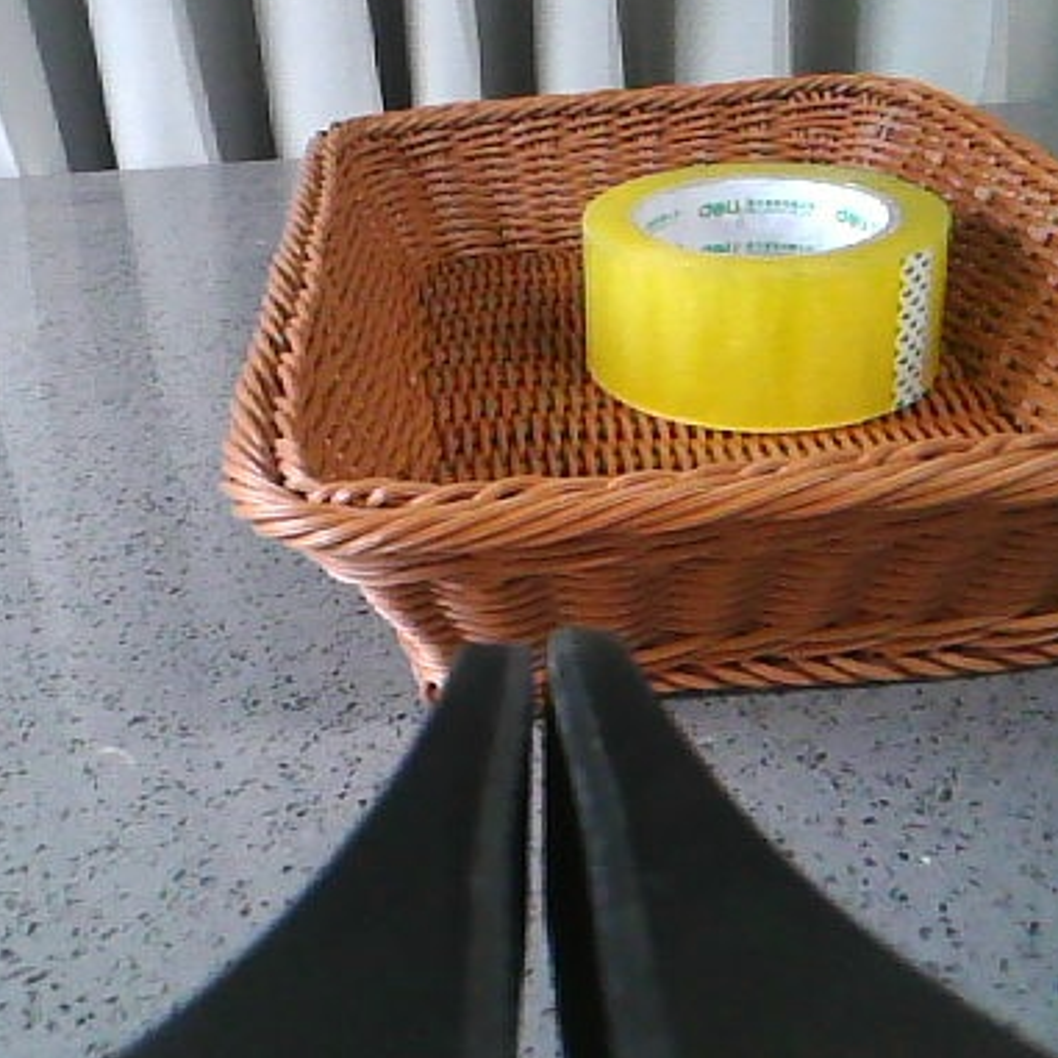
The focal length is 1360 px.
When the tape is dragged toward the photo's centre, which side of it trails, left or right? Answer in JSON.
=> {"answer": "right"}
Scanning sideways across the image, starting from which edge, left or right, would the tape turn up later? Answer in JSON.
=> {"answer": "left"}
